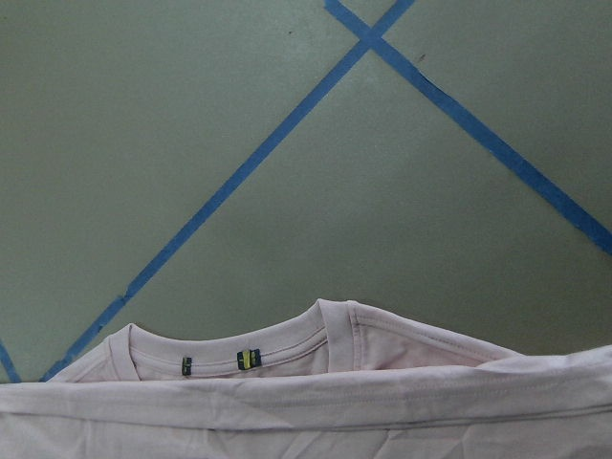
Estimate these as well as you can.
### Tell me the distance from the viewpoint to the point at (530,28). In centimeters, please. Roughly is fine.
About 26 cm

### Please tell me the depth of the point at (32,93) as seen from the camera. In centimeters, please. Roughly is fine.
About 41 cm

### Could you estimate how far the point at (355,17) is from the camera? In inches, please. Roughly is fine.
About 12 in

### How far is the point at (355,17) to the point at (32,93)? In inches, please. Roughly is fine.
About 12 in

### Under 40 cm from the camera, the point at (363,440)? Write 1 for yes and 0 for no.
1

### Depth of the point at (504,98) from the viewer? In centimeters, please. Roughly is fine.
About 26 cm

